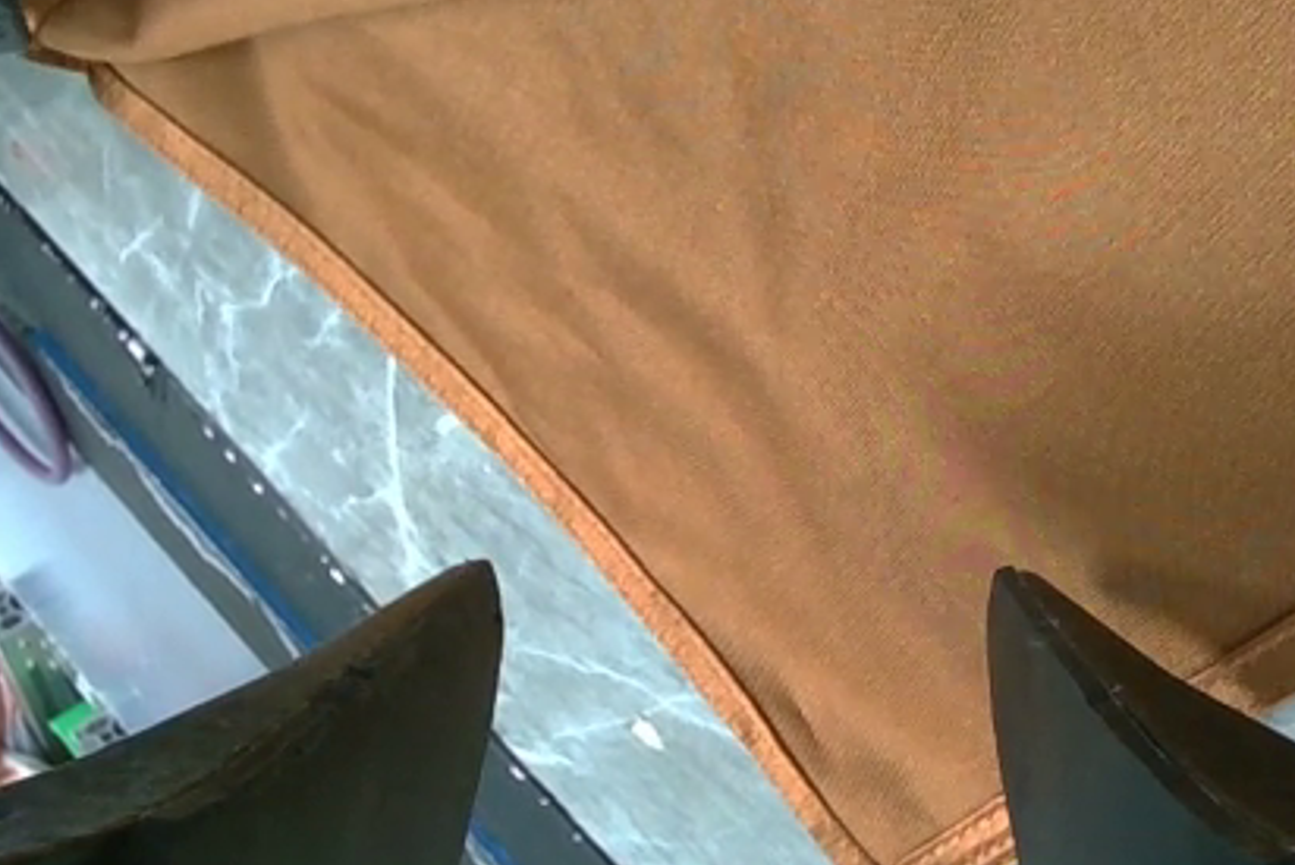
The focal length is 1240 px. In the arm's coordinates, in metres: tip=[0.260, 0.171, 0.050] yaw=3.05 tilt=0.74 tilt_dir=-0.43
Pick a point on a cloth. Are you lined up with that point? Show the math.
Cloth: at (1158, 152)
Spot straight below the gripper: (915, 459)
Offset right in the image ≈ 0.026 m
Offset up in the image ≈ 0.053 m
Image right, in the arm's axes = (cos(yaw), sin(yaw)) = (cos(3.05), sin(3.05)) = (-0.996, 0.091)
Image up, in the arm's axes = (-sin(yaw), cos(yaw)) = (-0.091, -0.996)
Move = offset right × image right + offset up × image up = 0.026 × (-0.996, 0.091) + 0.053 × (-0.091, -0.996) = (-0.031, -0.050) m
Target = tip + move = (0.260, 0.171) + (-0.031, -0.050) = (0.229, 0.121) m
Length of the move = √((-0.031)² + (-0.050)²) = 0.059 m
Lined up (within 0.02 m)? 0.059 ≥ 0.02, so no
